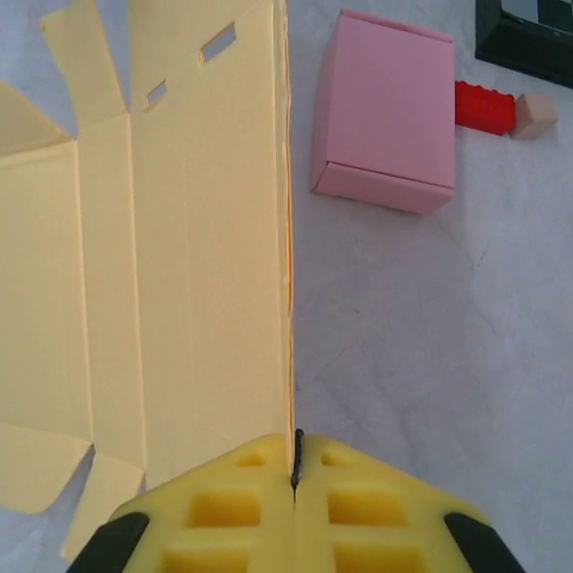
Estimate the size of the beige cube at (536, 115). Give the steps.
Real span ≈ 3.9 cm
Opposite edges: (533, 138), (539, 95)
Apparent span = √((539 - 533)² + (138 - 95)²) = 43 px
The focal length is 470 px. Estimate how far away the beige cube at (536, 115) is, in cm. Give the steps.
Distance from the camera = focal length · real span / apparent span = 470 · 3.9 / 43 = 42.6 cm
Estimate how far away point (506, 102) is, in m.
0.426
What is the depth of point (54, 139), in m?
0.210
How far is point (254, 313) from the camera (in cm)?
11.8
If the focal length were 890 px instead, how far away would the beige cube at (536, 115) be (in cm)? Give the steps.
Distance from the camera = focal length · real span / apparent span = 890 · 3.9 / 43 = 80.7 cm
